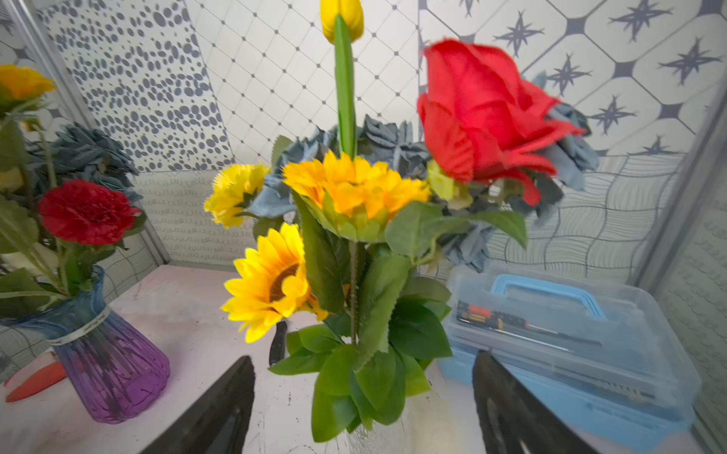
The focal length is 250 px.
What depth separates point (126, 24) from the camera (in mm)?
502

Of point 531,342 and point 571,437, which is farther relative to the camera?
point 531,342

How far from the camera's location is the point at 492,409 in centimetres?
8.2

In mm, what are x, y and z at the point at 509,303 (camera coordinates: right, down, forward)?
(220, 113, 374)

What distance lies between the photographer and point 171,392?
431mm

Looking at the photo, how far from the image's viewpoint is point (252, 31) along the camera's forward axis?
0.448 meters

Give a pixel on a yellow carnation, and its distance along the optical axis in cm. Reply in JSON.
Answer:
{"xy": [234, 192], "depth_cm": 23.8}

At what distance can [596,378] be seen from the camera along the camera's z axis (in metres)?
0.301

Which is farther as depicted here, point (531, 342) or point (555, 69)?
point (555, 69)

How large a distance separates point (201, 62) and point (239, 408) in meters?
0.606

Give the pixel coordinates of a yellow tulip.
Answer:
(344, 11)

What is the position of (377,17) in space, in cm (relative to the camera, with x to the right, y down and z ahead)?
(2.7, -29.6, 39.4)

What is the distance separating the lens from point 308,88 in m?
0.466

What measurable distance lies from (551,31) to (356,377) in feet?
1.539

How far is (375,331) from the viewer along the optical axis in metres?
0.166

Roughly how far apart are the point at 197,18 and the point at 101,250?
40.5 cm

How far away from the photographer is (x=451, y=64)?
113 mm

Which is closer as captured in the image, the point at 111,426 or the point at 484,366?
the point at 484,366

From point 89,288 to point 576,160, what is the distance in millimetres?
493
